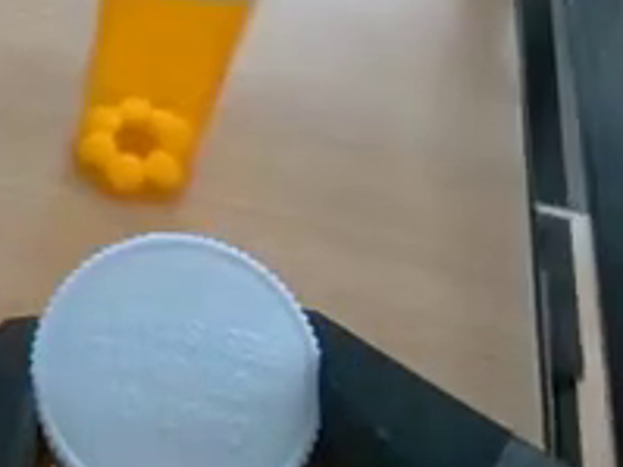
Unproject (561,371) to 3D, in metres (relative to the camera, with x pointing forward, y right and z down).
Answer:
(0.188, 0.041, 0.023)

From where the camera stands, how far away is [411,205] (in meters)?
0.20

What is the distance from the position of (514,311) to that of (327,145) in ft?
0.15

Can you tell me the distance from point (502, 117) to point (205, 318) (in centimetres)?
13.5

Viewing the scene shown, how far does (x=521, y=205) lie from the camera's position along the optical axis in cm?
20.6

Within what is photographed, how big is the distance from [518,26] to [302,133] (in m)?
0.06

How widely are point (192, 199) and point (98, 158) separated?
1.9cm

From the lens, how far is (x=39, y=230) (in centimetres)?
17.2

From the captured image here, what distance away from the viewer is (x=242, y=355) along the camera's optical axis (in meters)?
0.09

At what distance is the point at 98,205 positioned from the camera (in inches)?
6.99

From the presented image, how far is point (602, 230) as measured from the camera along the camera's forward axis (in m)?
0.16

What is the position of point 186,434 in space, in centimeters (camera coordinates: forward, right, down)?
(8.9, -1.1, 1.7)

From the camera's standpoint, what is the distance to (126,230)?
0.18 m

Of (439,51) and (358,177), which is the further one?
(439,51)

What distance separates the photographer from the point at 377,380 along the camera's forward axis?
0.09 metres

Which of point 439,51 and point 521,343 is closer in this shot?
point 521,343

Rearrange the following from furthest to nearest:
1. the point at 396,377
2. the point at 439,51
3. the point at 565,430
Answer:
the point at 439,51
the point at 565,430
the point at 396,377

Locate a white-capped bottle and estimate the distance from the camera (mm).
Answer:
[176, 380], 91 mm
